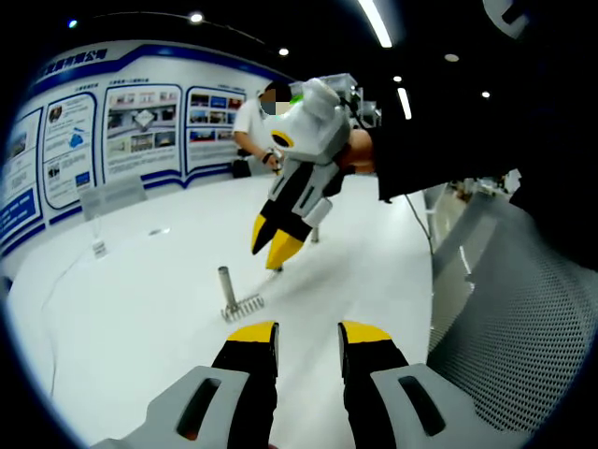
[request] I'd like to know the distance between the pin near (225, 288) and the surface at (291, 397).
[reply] 5.2 inches
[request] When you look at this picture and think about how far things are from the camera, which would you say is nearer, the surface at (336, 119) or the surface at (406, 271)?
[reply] the surface at (336, 119)
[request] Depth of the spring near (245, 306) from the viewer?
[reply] 8.8 inches
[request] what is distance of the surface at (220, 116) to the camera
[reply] 82.5 inches
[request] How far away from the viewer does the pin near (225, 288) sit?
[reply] 7.8 inches
